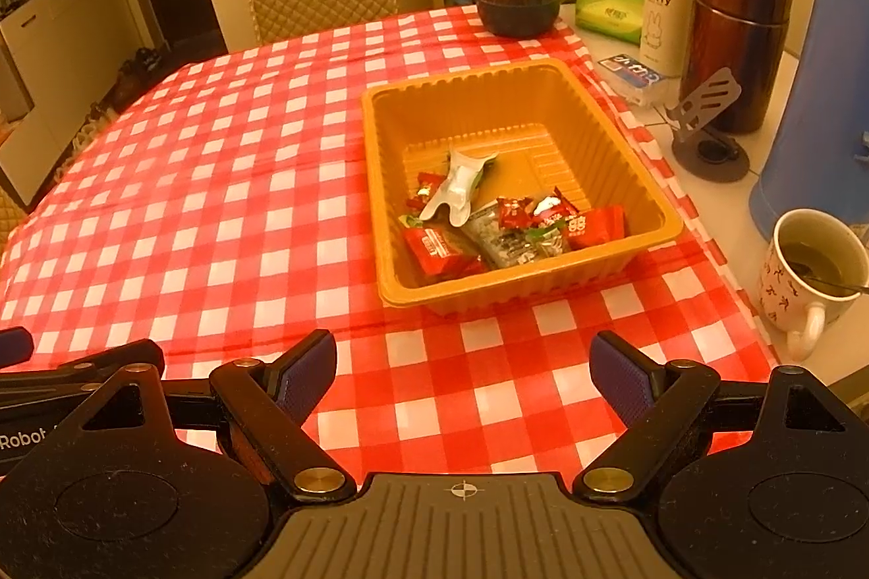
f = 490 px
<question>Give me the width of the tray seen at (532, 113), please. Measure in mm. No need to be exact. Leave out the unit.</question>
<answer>215</answer>
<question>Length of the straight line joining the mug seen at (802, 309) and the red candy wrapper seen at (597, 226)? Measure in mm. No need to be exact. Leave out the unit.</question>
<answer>172</answer>
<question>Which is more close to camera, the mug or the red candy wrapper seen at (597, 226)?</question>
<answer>mug</answer>
